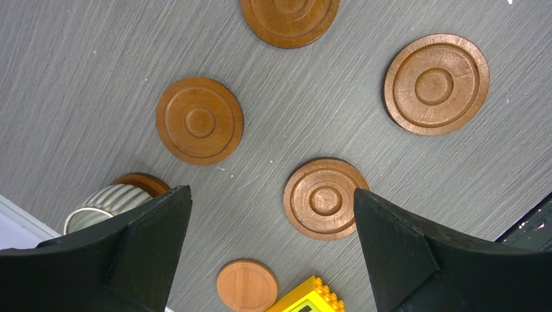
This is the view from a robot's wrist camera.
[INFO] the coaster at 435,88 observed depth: 12.2 inches
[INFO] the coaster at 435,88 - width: 4.3 inches
